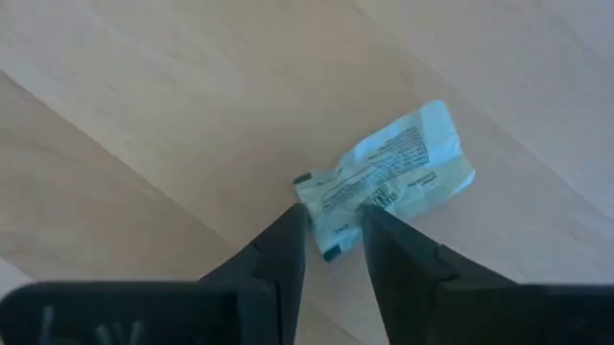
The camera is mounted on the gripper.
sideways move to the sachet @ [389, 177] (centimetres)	right by 1.7
